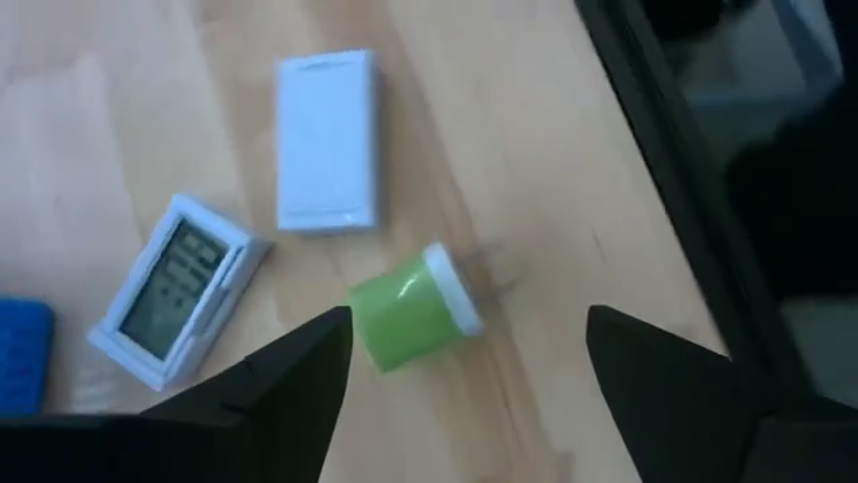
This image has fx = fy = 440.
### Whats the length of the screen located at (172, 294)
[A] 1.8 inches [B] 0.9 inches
[A]

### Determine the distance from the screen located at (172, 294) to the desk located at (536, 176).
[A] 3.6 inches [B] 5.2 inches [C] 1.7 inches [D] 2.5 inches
[B]

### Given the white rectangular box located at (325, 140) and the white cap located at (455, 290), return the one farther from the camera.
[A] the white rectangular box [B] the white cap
[A]

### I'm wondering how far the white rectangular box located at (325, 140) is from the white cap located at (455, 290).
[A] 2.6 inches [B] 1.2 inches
[A]

